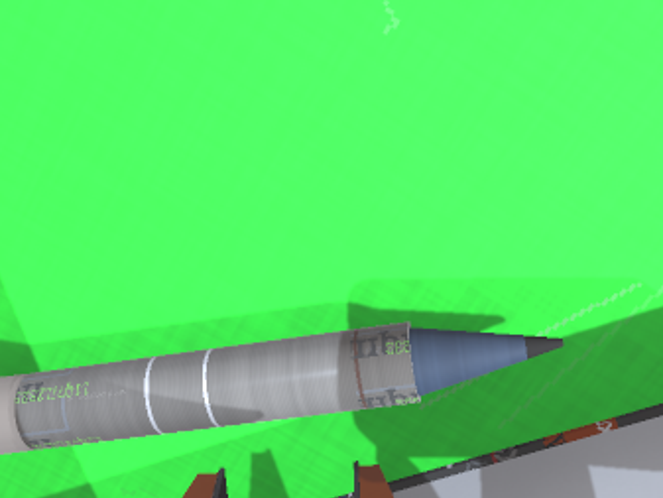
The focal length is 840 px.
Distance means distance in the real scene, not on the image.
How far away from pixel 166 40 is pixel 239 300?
39 mm

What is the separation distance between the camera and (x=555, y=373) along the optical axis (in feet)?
0.416

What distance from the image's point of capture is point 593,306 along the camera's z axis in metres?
0.123

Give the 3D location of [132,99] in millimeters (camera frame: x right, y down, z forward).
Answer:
(-28, -21, 121)

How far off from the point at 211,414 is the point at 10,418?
0.100ft

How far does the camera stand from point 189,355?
0.412ft

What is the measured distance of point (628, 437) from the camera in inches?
4.89

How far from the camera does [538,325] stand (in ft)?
0.409

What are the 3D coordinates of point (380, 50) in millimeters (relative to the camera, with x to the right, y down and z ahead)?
(7, -27, 115)

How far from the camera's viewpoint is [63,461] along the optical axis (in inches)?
5.57

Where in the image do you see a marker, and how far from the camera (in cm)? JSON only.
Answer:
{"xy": [233, 384], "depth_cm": 12.1}

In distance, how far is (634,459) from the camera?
0.390 feet

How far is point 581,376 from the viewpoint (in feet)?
0.415
